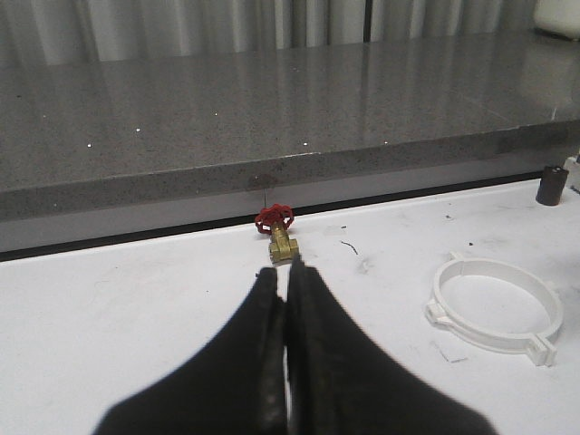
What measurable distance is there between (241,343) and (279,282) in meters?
0.43

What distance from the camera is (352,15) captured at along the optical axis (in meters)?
1.16

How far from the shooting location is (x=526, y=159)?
0.69 metres

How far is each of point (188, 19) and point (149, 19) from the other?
0.319 feet

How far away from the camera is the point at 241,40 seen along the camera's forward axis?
1.12m

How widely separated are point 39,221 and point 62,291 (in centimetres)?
10.4

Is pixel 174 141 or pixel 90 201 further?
pixel 174 141

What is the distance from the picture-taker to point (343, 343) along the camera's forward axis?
8.1 centimetres

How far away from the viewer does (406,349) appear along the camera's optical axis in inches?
16.72

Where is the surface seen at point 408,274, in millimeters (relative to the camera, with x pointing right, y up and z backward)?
(137, -89, -518)

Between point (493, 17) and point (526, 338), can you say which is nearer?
point (526, 338)

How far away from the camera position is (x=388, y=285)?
19.75 inches

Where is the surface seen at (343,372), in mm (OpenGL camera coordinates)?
(8, -28, -72)

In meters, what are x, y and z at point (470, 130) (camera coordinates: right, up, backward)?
(0.257, 0.096, -0.638)

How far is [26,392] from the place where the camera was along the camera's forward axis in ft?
1.29

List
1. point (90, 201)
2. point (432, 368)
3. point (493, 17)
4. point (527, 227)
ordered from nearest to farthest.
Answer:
point (432, 368)
point (90, 201)
point (527, 227)
point (493, 17)

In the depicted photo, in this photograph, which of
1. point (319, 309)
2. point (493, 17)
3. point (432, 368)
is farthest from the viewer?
point (493, 17)

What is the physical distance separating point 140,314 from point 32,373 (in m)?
0.11

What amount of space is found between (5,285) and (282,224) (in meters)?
0.33

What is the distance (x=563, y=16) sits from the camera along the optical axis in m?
1.09

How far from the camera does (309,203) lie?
63.5 cm

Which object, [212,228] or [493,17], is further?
[493,17]
